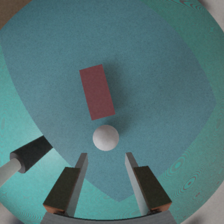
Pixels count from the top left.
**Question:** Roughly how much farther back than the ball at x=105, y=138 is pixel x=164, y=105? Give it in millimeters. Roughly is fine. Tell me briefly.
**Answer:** About 68 millimetres further away.

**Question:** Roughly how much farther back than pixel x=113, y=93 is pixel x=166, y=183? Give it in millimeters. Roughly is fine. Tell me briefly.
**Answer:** About 780 millimetres further away.

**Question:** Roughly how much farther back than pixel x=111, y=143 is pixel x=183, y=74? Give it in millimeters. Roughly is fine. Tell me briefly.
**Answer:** About 67 millimetres further away.

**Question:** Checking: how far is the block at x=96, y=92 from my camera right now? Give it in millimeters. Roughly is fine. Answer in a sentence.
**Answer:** I'd estimate 211 millimetres.

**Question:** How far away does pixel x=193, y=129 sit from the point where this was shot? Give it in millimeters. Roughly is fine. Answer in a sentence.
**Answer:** I'd estimate 282 millimetres.

